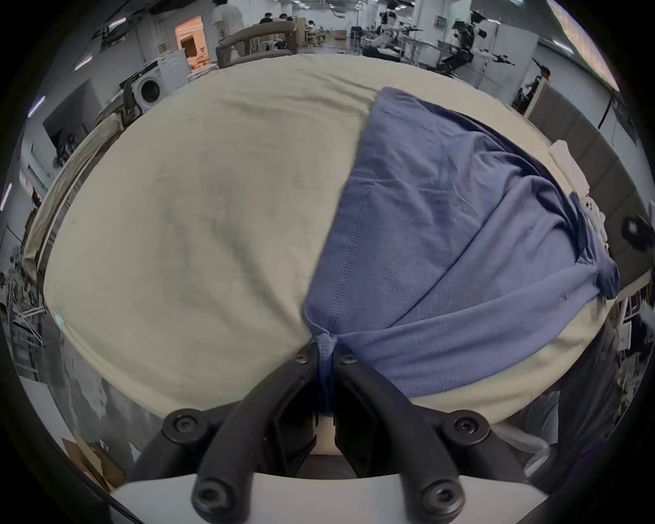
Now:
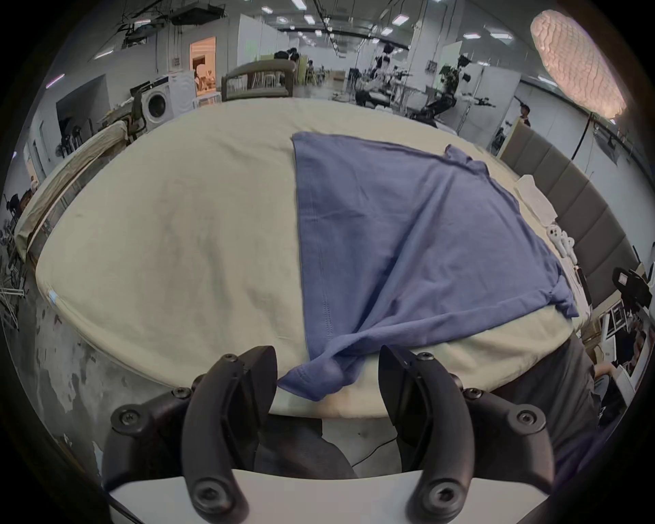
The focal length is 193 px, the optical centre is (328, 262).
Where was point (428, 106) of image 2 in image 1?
[443, 61]
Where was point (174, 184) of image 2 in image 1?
[176, 156]
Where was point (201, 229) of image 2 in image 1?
[222, 210]
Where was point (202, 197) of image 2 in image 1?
[217, 165]
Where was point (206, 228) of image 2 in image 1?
[230, 206]
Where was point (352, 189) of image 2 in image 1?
[419, 145]
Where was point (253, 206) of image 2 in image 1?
[295, 168]
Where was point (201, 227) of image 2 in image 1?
[221, 207]
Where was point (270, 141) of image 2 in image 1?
[294, 92]
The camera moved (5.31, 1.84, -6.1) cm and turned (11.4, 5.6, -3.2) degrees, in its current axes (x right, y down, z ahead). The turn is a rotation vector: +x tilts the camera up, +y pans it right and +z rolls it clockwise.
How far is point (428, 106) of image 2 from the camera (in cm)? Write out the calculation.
In image 1: (443, 61)
Lens distortion: too large to triangulate
Estimated depth ~ 187.8 cm
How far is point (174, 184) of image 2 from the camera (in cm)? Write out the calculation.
In image 1: (176, 156)
Lens distortion: too large to triangulate
Estimated depth ~ 24.0 cm
